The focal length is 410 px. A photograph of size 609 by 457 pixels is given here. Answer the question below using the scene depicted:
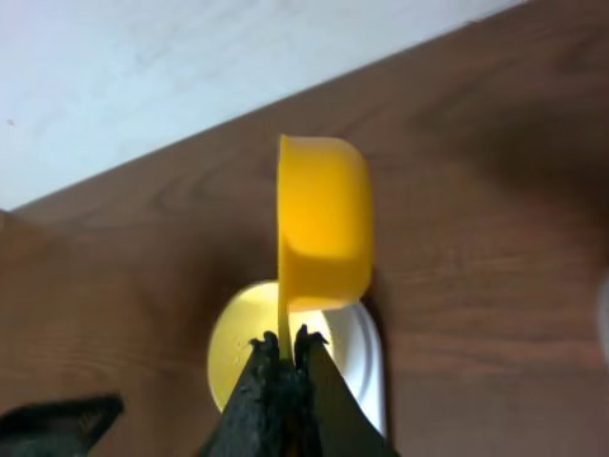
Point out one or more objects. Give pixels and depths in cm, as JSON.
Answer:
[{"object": "yellow spoon", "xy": [321, 221], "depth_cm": 10.5}]

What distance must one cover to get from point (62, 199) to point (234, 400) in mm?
834

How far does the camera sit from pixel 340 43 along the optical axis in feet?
1.531

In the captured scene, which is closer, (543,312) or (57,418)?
(57,418)

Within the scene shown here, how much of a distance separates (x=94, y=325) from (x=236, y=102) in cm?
37.9

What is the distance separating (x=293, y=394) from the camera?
7.4 centimetres

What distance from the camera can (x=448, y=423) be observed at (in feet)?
1.059

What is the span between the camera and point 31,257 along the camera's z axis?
747 mm

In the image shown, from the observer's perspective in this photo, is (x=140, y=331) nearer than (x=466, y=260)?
No

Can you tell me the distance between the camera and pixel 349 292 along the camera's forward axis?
107mm

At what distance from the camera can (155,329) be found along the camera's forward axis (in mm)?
514

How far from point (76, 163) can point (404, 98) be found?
0.555 metres

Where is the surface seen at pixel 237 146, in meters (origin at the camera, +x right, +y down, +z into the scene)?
(-0.092, -0.113, 0.562)

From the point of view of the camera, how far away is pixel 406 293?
1.229 feet

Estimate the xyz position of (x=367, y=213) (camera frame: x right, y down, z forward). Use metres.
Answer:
(0.016, -0.004, 0.110)

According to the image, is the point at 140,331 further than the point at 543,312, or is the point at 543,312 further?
the point at 140,331

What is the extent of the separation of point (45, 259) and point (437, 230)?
0.686m

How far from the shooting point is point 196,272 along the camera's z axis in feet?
1.688
